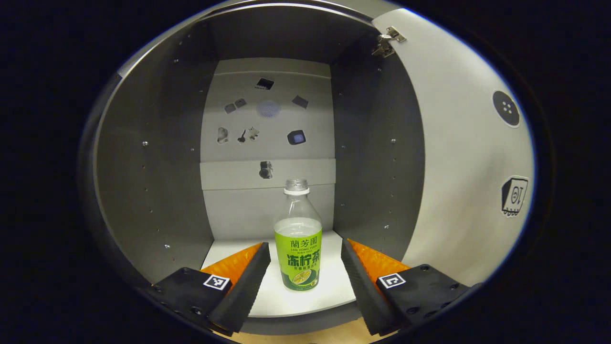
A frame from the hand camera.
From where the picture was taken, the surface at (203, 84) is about 26.3 cm away.
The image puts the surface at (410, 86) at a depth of 14.4 cm.
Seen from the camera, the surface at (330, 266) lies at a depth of 24.8 cm.
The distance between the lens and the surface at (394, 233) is 19.6 cm.
